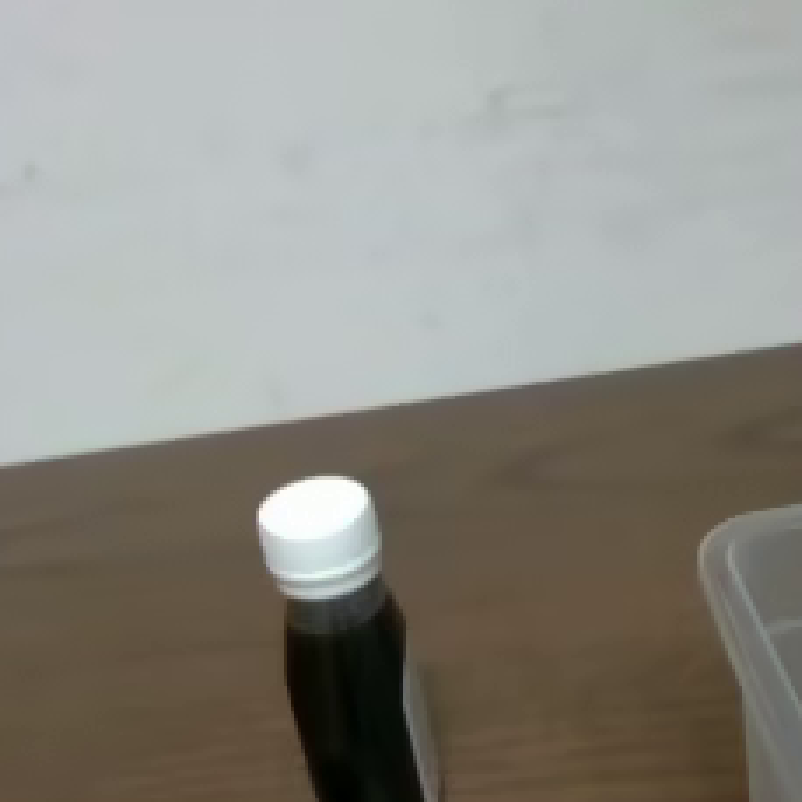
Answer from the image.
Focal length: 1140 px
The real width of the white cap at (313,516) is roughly 1.2 in.
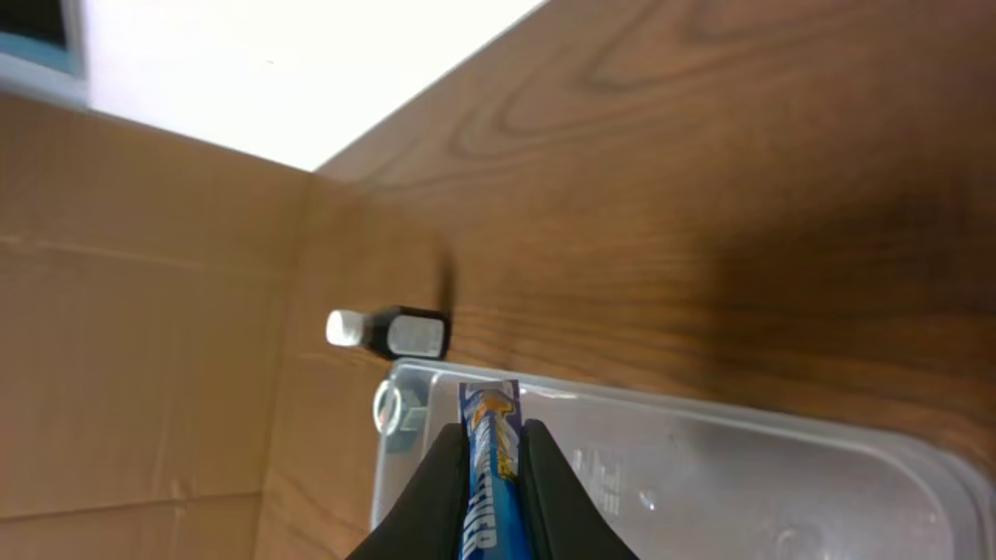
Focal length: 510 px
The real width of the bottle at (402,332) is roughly 1.8 in.
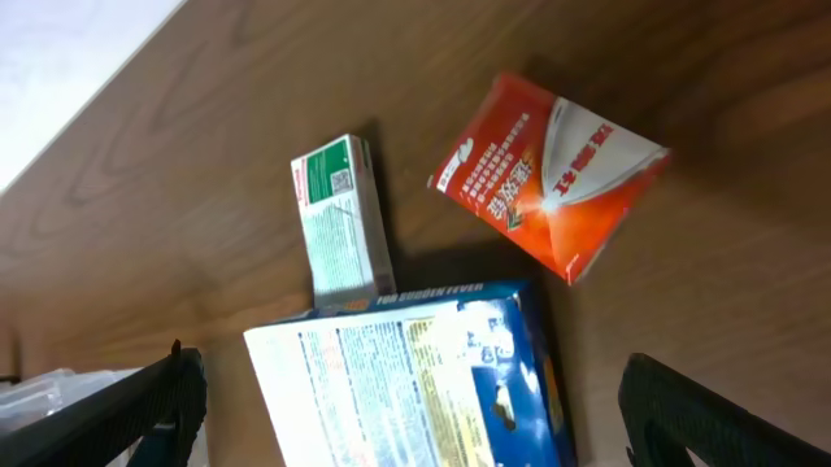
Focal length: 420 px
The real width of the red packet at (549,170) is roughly 3.3 in.
